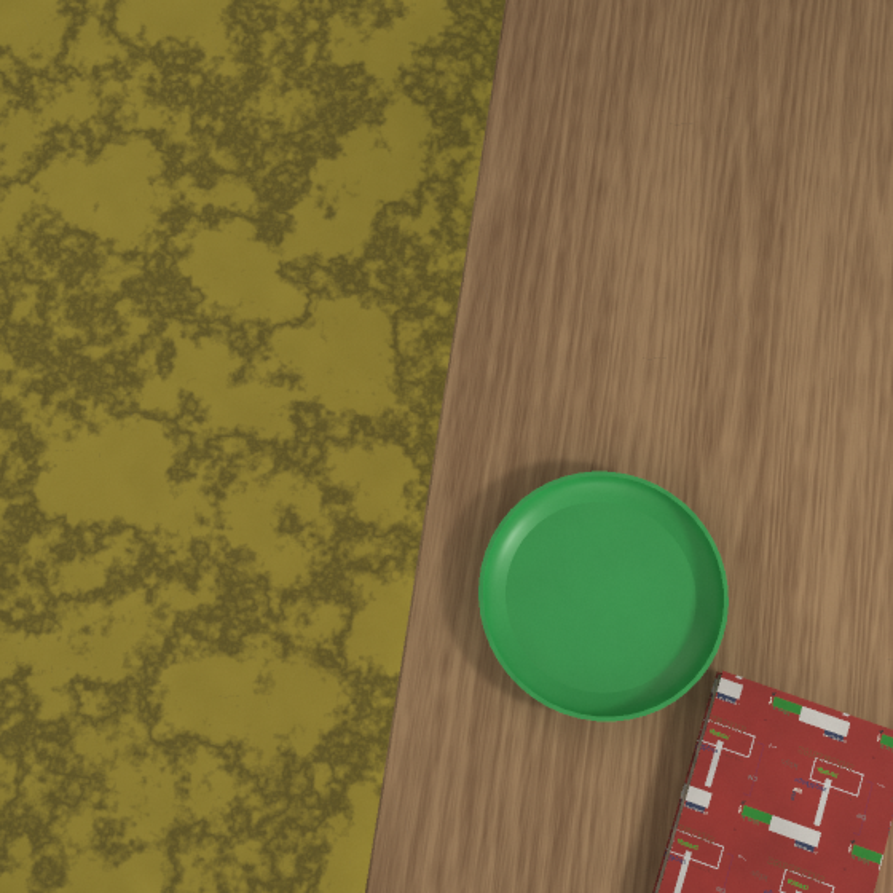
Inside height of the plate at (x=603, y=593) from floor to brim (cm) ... 1.6 centimeters
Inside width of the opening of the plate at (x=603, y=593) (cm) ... 17.4 centimeters
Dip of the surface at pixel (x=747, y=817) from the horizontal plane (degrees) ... 0°
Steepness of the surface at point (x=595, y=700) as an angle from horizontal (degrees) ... 26°
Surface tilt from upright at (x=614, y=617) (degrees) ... 90°
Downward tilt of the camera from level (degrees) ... 77°
